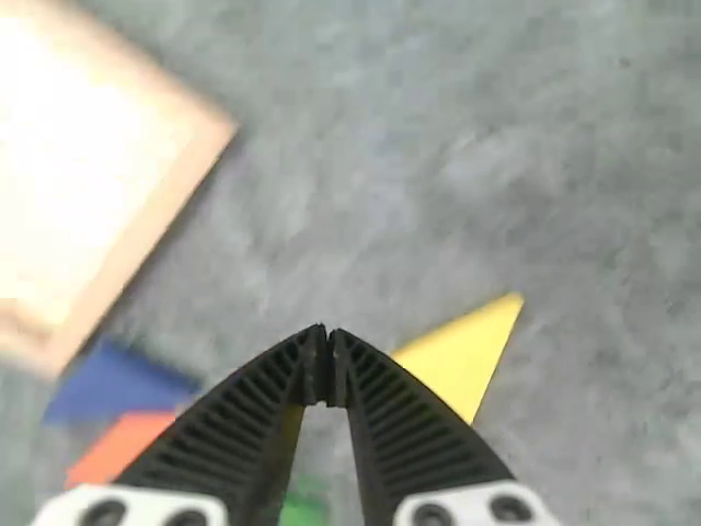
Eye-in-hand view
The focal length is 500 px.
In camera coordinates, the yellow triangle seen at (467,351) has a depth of 192 millimeters.
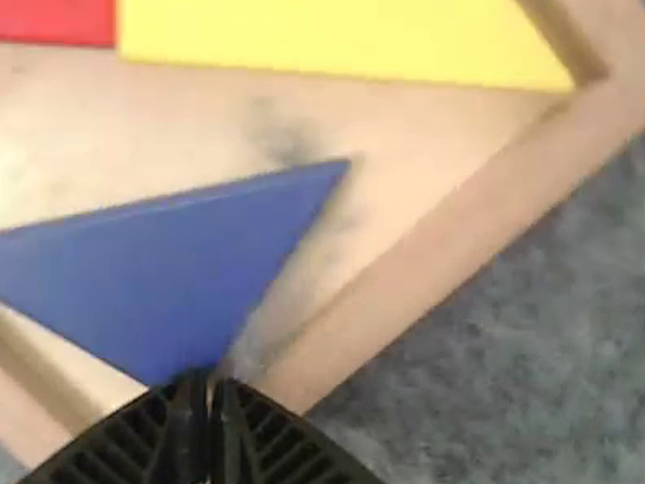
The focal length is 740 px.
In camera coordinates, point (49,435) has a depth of 128 millimeters.
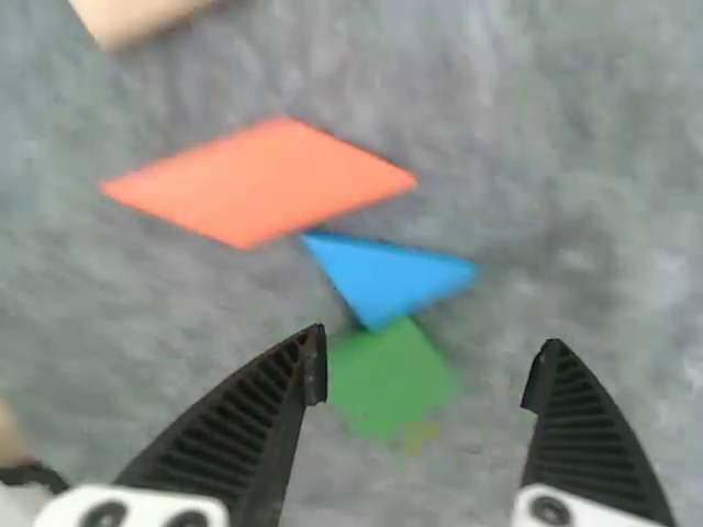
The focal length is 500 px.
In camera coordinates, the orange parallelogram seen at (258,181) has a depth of 128 millimeters.
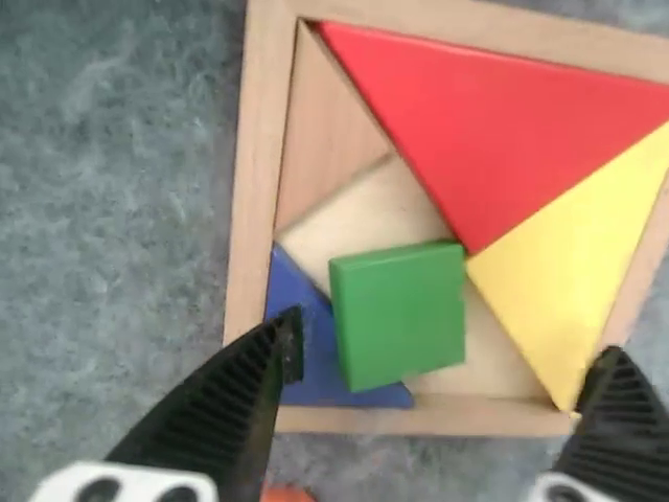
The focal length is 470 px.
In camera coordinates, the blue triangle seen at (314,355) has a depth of 142 millimeters.
